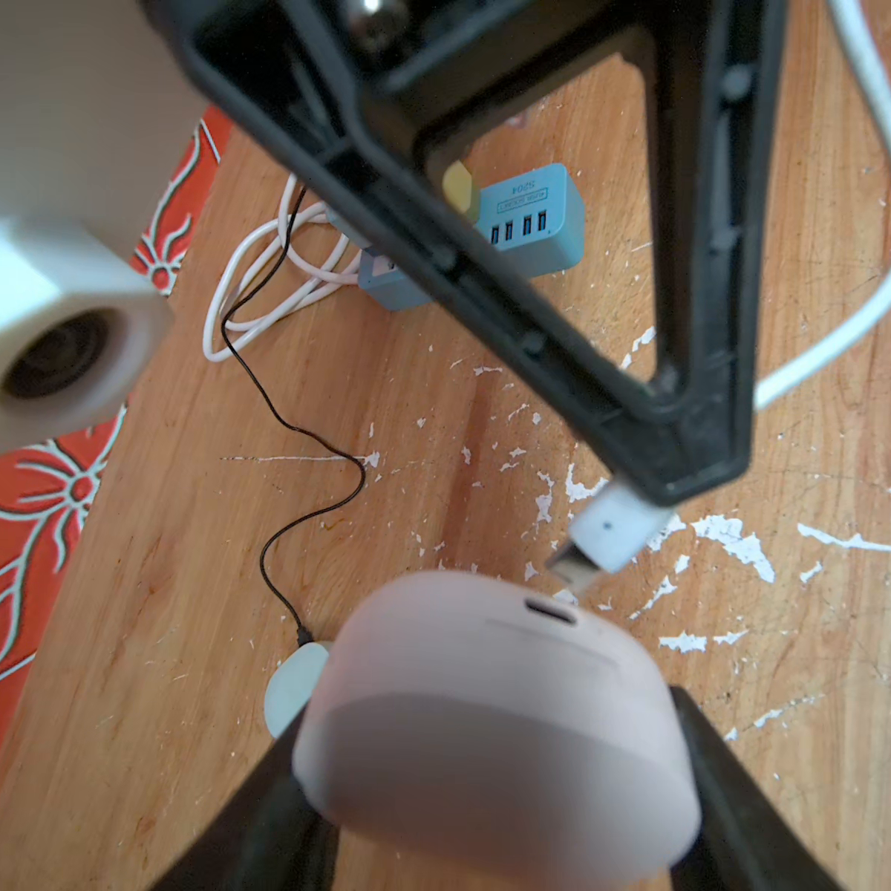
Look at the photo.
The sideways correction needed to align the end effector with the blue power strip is 20 millimetres right.
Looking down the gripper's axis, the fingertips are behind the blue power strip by 255 millimetres.
